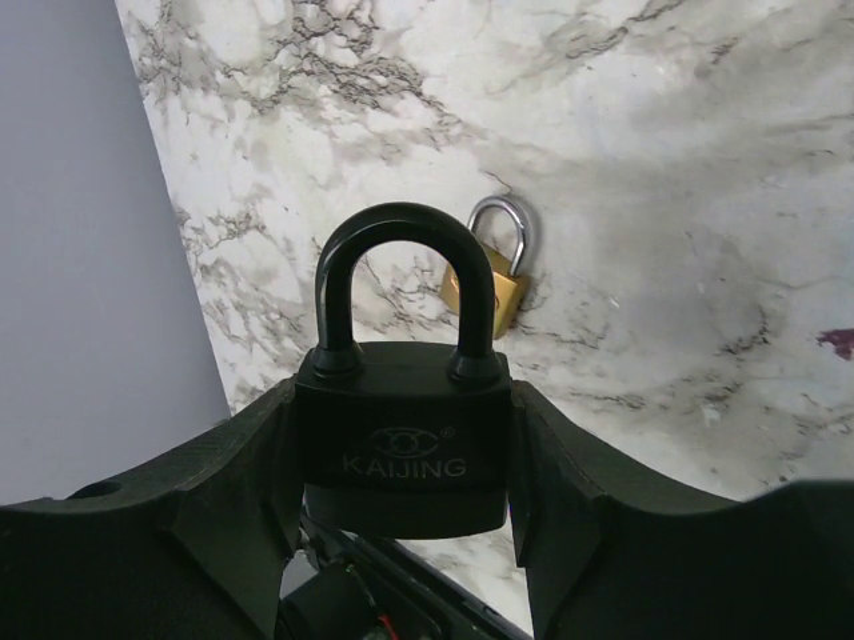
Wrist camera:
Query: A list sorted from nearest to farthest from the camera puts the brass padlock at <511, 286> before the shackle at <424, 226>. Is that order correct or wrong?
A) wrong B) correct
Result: A) wrong
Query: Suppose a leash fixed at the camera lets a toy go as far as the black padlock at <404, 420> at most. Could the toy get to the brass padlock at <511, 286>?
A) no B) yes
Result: A) no
